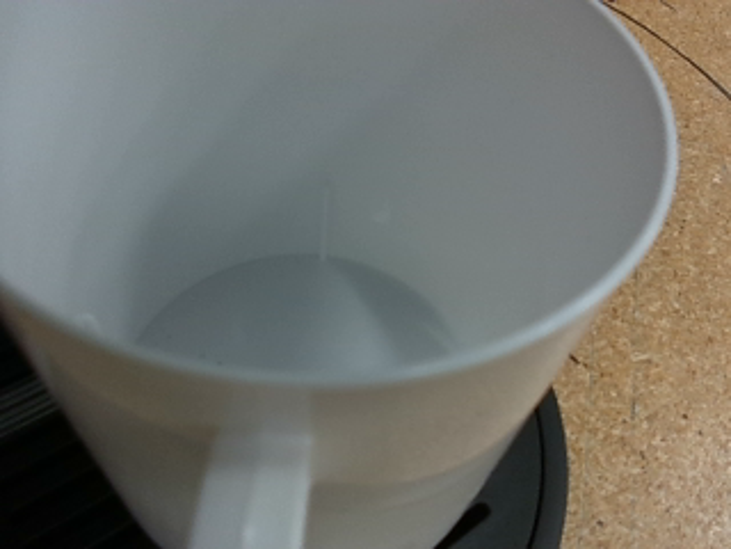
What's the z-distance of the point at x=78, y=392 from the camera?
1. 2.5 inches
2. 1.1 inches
1
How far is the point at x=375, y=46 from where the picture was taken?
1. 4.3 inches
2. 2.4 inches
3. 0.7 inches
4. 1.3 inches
1
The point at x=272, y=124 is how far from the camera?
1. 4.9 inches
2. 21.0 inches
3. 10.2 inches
1
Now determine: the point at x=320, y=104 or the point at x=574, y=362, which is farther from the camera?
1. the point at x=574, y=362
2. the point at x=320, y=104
1
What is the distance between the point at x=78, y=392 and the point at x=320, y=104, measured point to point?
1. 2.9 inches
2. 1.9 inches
1
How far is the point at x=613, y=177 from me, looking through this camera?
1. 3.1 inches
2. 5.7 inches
1
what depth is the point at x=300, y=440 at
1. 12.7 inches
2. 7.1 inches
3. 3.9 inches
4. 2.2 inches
4
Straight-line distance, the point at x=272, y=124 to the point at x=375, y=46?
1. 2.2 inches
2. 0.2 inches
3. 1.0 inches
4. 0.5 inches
3
